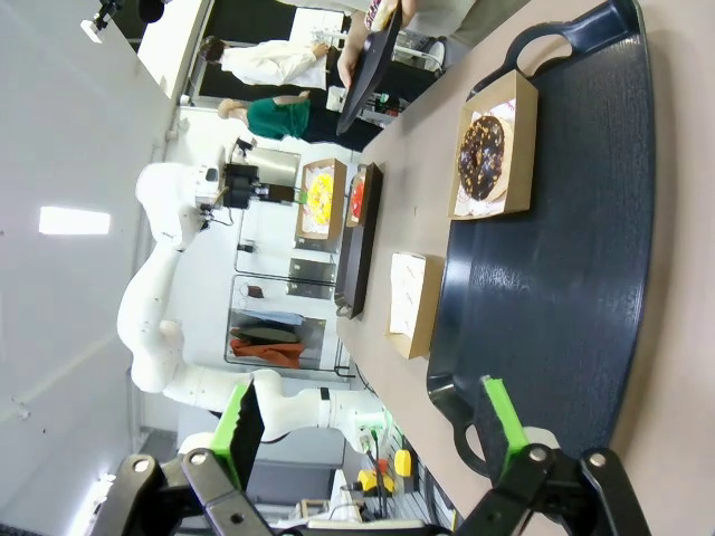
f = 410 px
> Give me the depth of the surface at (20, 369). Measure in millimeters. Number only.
1666
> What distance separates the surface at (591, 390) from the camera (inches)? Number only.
9.8
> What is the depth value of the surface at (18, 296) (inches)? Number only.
64.4
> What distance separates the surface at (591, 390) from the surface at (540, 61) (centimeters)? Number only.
31.4
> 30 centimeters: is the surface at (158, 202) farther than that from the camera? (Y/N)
Y
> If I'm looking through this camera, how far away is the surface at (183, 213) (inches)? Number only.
28.1
